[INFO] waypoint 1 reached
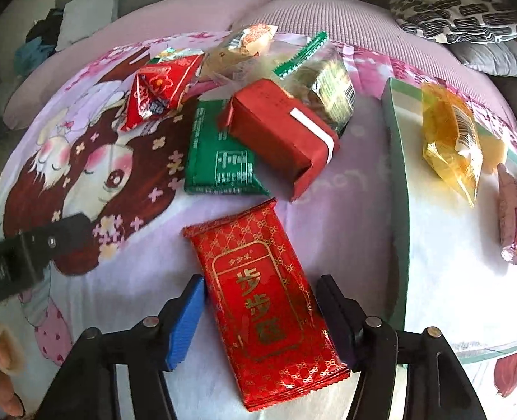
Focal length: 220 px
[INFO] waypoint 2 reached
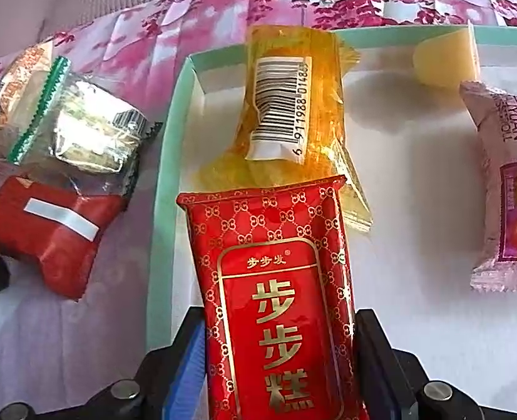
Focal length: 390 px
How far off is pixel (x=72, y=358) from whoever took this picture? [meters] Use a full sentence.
Looking through the camera, pixel (x=72, y=358) is about 0.167m away.
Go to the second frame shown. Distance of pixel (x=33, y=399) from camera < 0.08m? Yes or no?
no
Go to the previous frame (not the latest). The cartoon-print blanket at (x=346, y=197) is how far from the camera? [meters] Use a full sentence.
Relative to the camera, the cartoon-print blanket at (x=346, y=197) sits at a depth of 0.139m.
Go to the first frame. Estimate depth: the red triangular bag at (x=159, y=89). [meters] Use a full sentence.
The red triangular bag at (x=159, y=89) appears at a camera distance of 0.140m.
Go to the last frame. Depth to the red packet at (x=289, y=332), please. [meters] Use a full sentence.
The red packet at (x=289, y=332) sits 0.106m from the camera.
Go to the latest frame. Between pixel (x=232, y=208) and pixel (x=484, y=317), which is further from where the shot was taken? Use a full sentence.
Depth comparison of pixel (x=484, y=317) and pixel (x=232, y=208): the farther is pixel (x=484, y=317).
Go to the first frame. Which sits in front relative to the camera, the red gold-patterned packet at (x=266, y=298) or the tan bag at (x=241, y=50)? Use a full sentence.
Between the red gold-patterned packet at (x=266, y=298) and the tan bag at (x=241, y=50), the one that comes first in depth is the red gold-patterned packet.
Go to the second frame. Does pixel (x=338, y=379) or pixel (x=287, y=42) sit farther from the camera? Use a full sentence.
Seen from the camera, of pixel (x=338, y=379) and pixel (x=287, y=42) the further one is pixel (x=287, y=42).
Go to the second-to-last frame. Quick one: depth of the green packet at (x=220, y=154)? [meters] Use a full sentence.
The green packet at (x=220, y=154) has a depth from the camera of 0.130m.
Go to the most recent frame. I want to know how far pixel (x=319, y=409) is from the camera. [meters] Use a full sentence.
The image puts pixel (x=319, y=409) at a depth of 0.098m.
